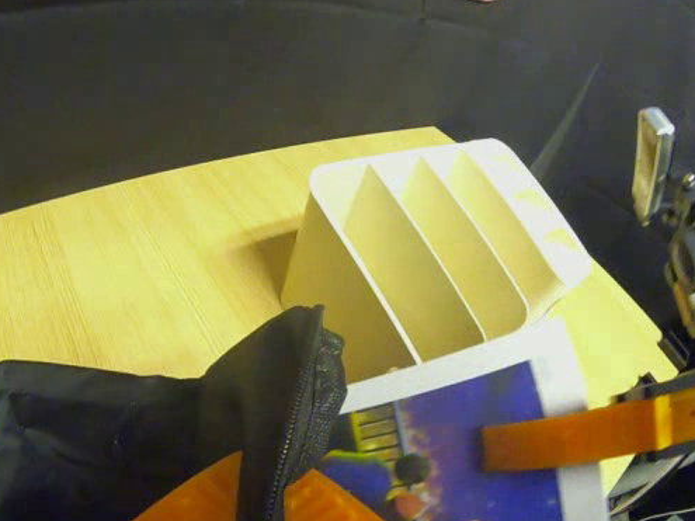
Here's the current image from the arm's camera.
**Question:** the depth at the spot at pixel (497, 107)?
1) 0.54 m
2) 1.71 m
3) 0.96 m
**Answer:** 3

**Question:** How far is it from the spot at pixel (93, 129) over to the spot at pixel (497, 107)?
1) 0.86 m
2) 1.73 m
**Answer:** 1

**Question:** What's the camera depth reading for the spot at pixel (384, 163)?
1) 0.47 m
2) 0.31 m
**Answer:** 1

**Question:** I'd like the distance from the camera to the spot at pixel (93, 129).
1) 0.81 m
2) 0.29 m
3) 0.48 m
**Answer:** 3

